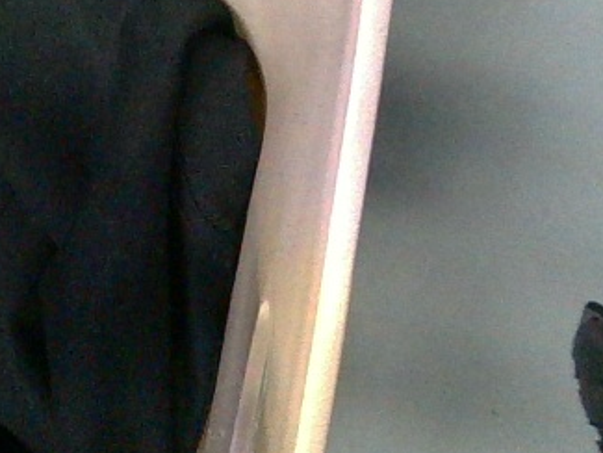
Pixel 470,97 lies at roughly 0.330 m from the camera.
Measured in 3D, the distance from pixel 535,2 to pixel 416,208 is 0.105 m.
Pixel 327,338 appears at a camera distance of 0.084 m.
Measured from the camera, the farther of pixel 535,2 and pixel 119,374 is pixel 535,2.
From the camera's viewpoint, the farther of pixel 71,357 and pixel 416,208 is pixel 416,208.
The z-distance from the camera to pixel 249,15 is 0.192 m.
